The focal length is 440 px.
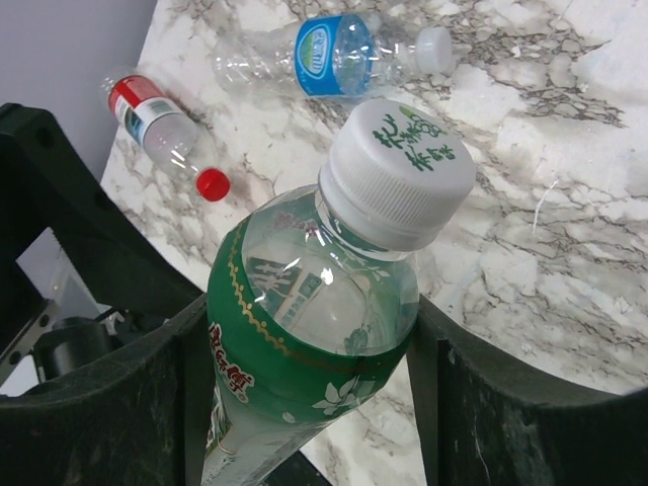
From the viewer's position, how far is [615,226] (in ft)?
0.925

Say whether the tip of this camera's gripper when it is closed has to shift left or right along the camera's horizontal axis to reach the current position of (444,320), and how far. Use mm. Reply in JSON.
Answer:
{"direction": "right", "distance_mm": 35}

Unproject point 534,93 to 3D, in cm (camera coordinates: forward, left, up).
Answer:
(31.1, -15.1, 10.7)

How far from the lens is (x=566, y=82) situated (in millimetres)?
299

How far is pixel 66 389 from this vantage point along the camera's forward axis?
7.3 centimetres

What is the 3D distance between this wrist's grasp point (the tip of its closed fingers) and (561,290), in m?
0.226

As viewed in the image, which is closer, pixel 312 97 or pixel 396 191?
pixel 396 191

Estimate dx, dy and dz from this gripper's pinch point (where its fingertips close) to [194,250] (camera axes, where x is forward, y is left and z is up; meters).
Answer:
(0.371, 0.148, 0.010)

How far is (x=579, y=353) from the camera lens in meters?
0.293

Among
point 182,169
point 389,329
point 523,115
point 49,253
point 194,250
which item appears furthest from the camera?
point 49,253

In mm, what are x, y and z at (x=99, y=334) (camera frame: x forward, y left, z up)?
(457, 233, -95)

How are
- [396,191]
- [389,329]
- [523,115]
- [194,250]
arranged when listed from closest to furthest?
[396,191] → [389,329] → [523,115] → [194,250]

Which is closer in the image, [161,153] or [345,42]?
[345,42]

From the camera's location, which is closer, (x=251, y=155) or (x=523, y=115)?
(x=523, y=115)

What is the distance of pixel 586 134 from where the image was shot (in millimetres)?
292

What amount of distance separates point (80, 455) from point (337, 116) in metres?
0.378

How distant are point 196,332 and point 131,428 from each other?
0.125 ft

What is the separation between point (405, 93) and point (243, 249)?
0.297 metres

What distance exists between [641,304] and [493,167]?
0.437 feet

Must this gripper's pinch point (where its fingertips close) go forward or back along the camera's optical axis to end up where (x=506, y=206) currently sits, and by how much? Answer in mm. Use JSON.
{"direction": "forward", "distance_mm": 172}

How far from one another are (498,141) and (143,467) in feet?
1.035

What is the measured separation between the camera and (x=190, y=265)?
20.65 inches

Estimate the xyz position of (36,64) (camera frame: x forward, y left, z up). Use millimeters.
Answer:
(548, 356, 222)

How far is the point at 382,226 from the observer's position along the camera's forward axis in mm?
95

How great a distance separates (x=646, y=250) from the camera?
10.70 inches

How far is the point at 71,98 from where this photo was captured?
1.953ft

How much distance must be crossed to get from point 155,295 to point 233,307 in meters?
0.109
